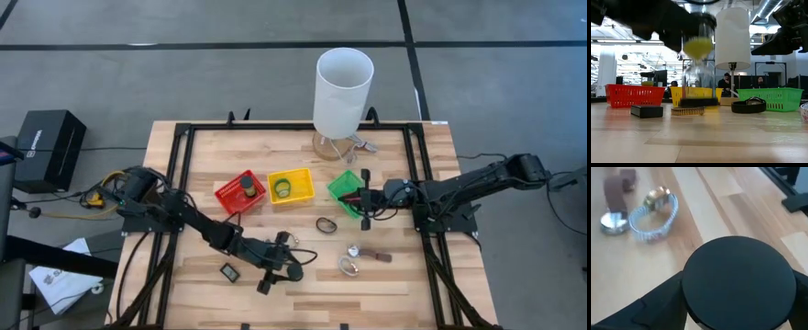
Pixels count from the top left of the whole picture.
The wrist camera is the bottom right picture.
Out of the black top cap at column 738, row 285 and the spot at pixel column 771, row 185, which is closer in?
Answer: Closer: the black top cap at column 738, row 285
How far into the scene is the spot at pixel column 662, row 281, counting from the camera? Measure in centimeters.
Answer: I'd estimate 23.2 cm.
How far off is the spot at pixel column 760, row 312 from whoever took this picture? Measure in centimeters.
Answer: It's about 7.9 cm away.
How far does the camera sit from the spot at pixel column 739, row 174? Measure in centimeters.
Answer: Around 36.1 cm.
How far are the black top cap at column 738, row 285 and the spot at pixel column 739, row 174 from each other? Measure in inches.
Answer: Roughly 12.3 in in a straight line.
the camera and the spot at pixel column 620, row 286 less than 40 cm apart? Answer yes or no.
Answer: yes
